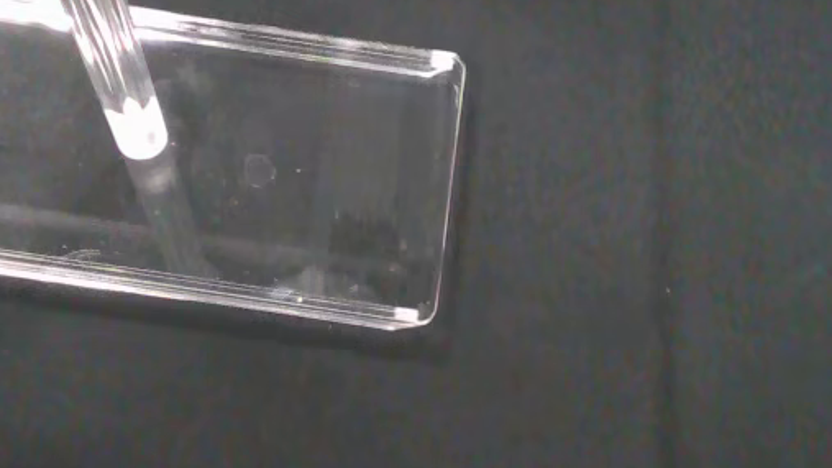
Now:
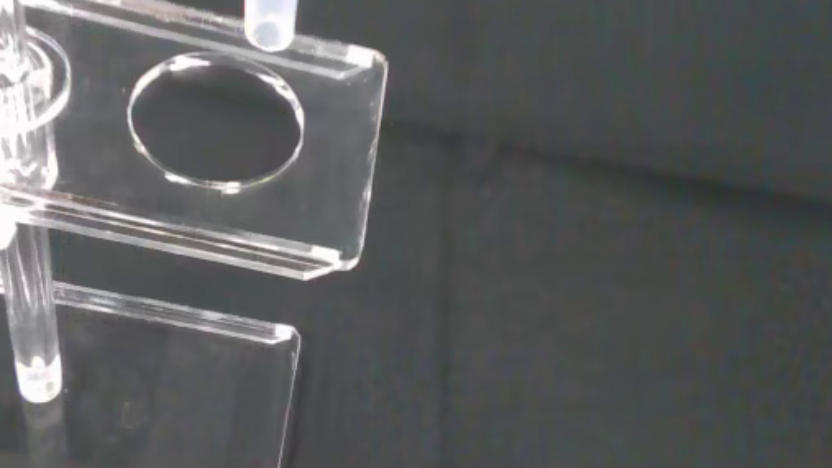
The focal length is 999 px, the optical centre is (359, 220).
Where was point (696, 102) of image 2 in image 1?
out of view
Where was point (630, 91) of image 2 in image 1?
out of view
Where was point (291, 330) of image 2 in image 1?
[452, 58]
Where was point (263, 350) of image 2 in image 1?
[417, 86]
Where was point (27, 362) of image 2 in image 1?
[117, 106]
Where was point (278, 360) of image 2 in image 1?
[437, 98]
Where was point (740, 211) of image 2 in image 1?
out of view
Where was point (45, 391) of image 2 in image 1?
[147, 144]
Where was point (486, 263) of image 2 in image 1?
out of view
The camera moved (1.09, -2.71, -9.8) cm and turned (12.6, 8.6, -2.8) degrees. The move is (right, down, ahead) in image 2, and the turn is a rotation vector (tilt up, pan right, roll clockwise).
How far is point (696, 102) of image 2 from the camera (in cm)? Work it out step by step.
Match in image 1: out of view, so can't triangulate
Estimated depth ≈ 58.6 cm
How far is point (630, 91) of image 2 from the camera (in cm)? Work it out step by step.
Match in image 1: out of view, so can't triangulate
Estimated depth ≈ 58.0 cm
